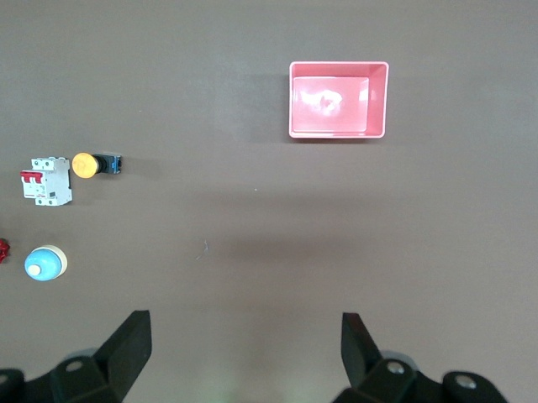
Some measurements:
Estimate the yellow button's real width, not how big it looks in the image. [centimetres]
Approximately 4.0 cm.
how far the yellow button located at <85, 163> from the pink box located at <337, 96>
[centimetres]
Approximately 41.5 cm.
